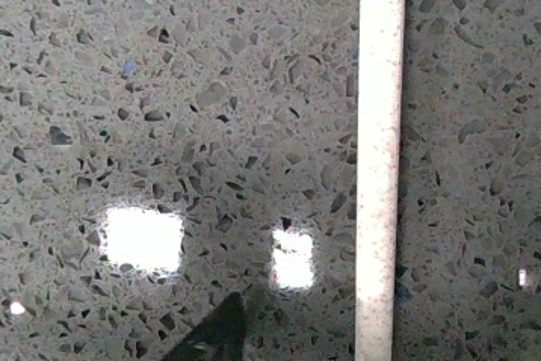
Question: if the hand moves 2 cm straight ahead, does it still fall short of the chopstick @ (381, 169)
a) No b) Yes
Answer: a

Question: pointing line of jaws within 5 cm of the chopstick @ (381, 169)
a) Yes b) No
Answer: a

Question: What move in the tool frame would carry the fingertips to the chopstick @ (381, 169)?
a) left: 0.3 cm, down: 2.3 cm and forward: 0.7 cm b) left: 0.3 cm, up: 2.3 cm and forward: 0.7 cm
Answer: b

